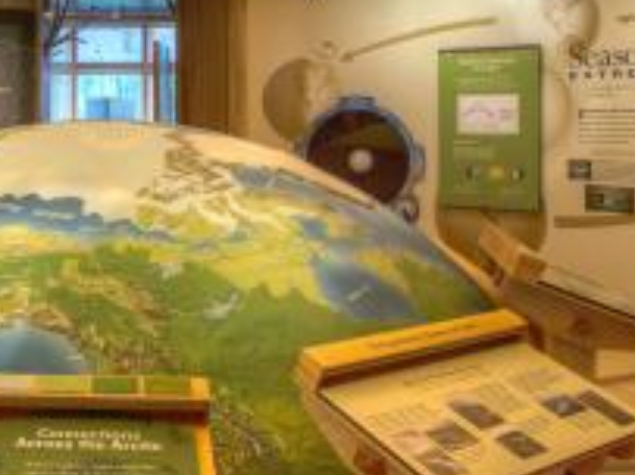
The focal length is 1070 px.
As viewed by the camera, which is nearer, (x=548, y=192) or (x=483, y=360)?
(x=483, y=360)

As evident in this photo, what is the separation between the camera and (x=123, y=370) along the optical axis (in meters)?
2.97

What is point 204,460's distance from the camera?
218 cm

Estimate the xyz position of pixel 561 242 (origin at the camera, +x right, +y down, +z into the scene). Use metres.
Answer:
(1.77, 0.05, 8.68)

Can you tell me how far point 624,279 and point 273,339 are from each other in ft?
18.5

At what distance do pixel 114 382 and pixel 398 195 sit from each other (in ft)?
23.5

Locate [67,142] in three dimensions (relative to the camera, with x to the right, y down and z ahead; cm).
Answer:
(-93, -36, 391)

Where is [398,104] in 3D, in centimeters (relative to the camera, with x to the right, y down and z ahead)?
(62, -109, 929)

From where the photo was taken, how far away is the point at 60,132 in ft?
13.2

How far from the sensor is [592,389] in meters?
2.96

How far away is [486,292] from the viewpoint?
13.7 feet

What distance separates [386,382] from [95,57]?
13.6 meters

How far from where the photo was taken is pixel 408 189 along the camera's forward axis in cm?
929

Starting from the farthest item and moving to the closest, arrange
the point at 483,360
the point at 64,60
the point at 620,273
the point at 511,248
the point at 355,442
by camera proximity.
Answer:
the point at 64,60, the point at 620,273, the point at 511,248, the point at 483,360, the point at 355,442

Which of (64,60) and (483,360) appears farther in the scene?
(64,60)

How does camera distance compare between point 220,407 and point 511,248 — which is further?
point 511,248

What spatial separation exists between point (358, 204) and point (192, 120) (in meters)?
5.82

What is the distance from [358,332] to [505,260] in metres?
0.65

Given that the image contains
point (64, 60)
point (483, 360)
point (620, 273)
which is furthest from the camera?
point (64, 60)

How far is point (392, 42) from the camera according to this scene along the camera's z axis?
9.25m

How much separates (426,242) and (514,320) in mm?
1277

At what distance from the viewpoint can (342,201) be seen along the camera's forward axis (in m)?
4.06

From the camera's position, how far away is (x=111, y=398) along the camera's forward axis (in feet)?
7.25
